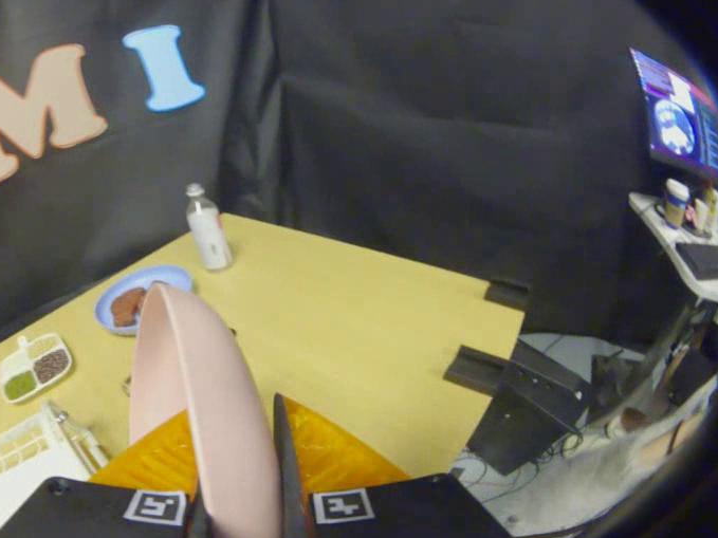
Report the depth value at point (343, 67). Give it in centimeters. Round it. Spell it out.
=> Ninety-eight centimetres
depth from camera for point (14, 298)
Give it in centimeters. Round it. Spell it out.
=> Fifty-four centimetres
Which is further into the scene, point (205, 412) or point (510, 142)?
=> Point (510, 142)
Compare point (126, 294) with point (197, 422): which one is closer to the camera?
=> Point (197, 422)
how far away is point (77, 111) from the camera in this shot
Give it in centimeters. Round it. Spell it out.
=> Fifty-seven centimetres
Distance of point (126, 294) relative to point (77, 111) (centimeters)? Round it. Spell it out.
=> Fifty-eight centimetres
